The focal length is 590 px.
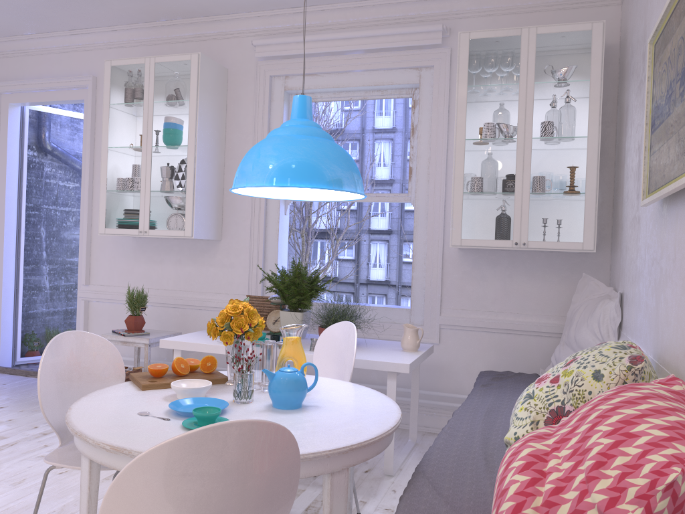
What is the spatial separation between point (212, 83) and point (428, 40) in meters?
1.58

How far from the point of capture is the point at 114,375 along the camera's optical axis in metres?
2.39

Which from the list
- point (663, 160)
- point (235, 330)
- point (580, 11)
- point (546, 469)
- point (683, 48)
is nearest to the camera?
point (546, 469)

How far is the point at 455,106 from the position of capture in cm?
399

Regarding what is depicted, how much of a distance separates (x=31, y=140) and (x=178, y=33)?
1.94 metres

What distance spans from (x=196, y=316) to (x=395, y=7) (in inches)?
107

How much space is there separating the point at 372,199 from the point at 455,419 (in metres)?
2.10

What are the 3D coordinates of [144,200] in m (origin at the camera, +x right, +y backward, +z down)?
(-1.43, -4.30, -0.41)

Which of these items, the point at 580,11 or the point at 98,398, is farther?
the point at 580,11

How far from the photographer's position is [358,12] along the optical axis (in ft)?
13.8

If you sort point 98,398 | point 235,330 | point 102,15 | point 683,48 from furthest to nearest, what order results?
point 102,15 → point 235,330 → point 98,398 → point 683,48

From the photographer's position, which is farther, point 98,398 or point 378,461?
point 378,461

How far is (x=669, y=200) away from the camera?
6.76ft

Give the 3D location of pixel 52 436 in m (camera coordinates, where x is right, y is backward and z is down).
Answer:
(-1.76, -3.59, 1.08)

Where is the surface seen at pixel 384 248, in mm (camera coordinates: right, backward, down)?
(543, -7585, -107)

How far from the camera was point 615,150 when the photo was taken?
12.1 ft

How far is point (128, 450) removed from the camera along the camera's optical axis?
1.59 meters

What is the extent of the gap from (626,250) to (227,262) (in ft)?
9.08

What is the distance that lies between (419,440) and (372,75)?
8.24ft

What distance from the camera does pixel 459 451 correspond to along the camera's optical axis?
2131 mm

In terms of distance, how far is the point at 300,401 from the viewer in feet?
6.75

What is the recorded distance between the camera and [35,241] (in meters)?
5.58

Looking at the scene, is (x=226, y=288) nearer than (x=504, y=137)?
No
